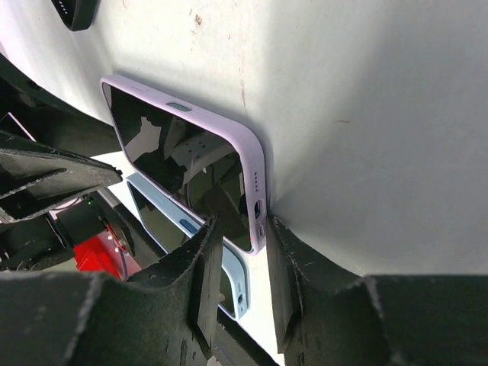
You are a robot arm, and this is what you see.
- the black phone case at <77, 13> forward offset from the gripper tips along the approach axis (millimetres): 113
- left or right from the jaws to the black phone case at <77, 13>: left
